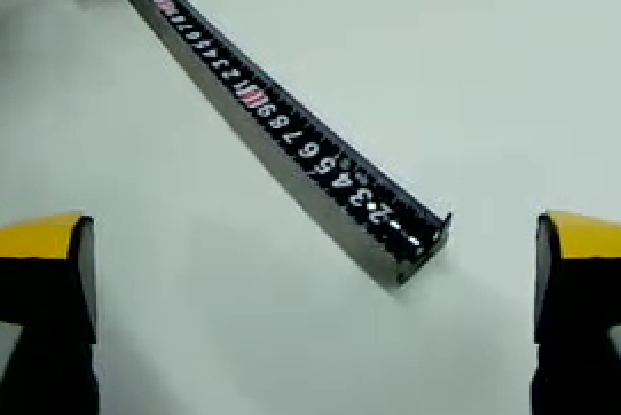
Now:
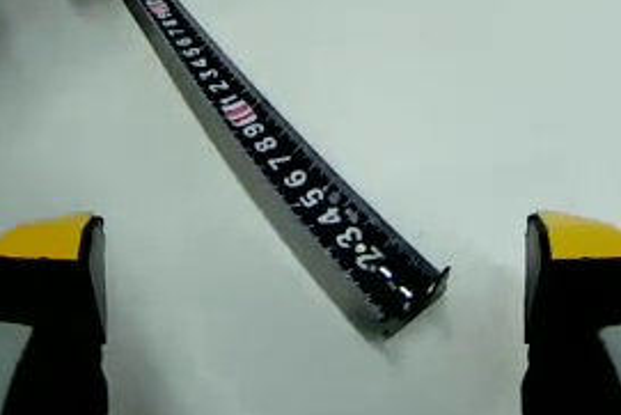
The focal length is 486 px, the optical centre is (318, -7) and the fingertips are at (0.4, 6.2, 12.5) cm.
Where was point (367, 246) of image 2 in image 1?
[377, 204]
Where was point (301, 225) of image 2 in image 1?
[316, 189]
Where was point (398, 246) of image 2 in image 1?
[405, 201]
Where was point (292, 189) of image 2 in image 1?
[306, 158]
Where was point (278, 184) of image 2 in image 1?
[293, 155]
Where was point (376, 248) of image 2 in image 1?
[386, 205]
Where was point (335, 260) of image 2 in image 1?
[350, 216]
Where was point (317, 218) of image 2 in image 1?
[331, 183]
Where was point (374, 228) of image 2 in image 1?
[383, 187]
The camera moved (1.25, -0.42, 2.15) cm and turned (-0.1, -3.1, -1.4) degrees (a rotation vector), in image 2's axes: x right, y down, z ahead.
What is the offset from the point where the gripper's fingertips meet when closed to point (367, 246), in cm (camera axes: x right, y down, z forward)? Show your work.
Same point in image 1: (377, 204)
Lens distortion: too large to triangulate
Depth ≈ 13.4 cm
Right of the camera ≈ 1.5 cm
Down from the camera ≈ 7.7 cm
From the fingertips = (right, down, depth) - fingertips = (1.5, 7.7, 13.4) - (0.4, 6.2, 12.5) = (1.1, 1.5, 0.9) cm
Would the fingertips close on that exact spot? maybe
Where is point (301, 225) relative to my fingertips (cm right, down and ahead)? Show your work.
Same point in image 1: (316, 189)
Lens distortion: significant, but it mostly cancels in the depth
Without the rotation = (316, 189) rotated by (0.1, 3.1, 1.4) degrees = (338, 188)
Disparity in x = 338 - 301 = 37 px
Pixels from centre = 338 - 318 = 20 px
Depth = (focal length * move right - pixels from centre * move ahead) / disparity = (486 * 1.25 - 20 * 2.15) / 37 = (607.5 - 43) / 37 = 564.5 / 37 = 15.3 cm
Right of the camera ≈ -0.6 cm
Down from the camera ≈ 8.0 cm
From the fingertips = (right, down, depth) - fingertips = (-0.6, 8.0, 15.3) - (0.4, 6.2, 12.5) = (-1.0, 1.8, 2.8) cm
Would the fingertips close on that exact spot? no
